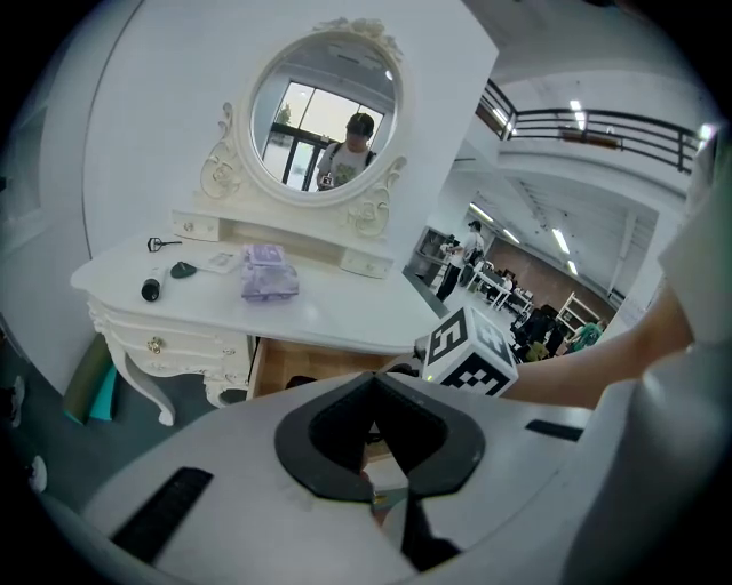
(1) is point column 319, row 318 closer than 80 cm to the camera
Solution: yes
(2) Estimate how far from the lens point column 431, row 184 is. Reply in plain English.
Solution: From where the picture was taken, point column 431, row 184 is about 59.9 cm away.
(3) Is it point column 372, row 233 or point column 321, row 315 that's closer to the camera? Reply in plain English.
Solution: Between point column 372, row 233 and point column 321, row 315, the lens is nearest to point column 321, row 315.
